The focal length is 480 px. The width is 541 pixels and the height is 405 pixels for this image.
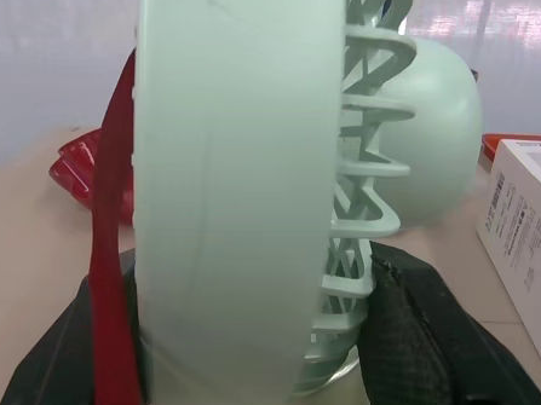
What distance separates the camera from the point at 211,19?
6.0cm

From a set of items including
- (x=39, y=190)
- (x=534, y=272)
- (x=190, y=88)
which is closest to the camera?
(x=190, y=88)

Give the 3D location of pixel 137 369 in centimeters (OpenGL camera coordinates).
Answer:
(-1.8, -2.3, -6.2)

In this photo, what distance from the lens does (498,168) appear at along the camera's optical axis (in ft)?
1.271

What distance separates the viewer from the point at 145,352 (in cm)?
6.5

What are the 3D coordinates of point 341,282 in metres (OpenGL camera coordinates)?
(0.011, -0.013, -0.075)

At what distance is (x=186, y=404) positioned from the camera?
2.82 inches

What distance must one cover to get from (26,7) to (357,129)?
76.1cm

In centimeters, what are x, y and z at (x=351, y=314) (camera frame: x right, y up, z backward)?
(1.4, -1.9, -8.0)

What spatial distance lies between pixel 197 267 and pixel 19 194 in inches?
17.56

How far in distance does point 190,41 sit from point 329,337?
55 mm

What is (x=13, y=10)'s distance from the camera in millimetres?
677

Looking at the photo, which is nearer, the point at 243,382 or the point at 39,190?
the point at 243,382

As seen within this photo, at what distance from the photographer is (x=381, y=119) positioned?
7.8cm

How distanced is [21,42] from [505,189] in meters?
0.684

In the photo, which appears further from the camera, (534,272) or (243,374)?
(534,272)

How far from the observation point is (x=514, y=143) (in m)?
0.382

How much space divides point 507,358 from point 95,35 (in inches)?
29.46

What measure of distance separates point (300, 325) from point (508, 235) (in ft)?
1.099

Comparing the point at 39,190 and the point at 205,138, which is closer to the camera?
the point at 205,138

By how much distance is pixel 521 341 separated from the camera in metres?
0.302

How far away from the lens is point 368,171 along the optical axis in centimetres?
7.3

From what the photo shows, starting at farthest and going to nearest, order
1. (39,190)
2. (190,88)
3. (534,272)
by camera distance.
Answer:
(39,190) → (534,272) → (190,88)
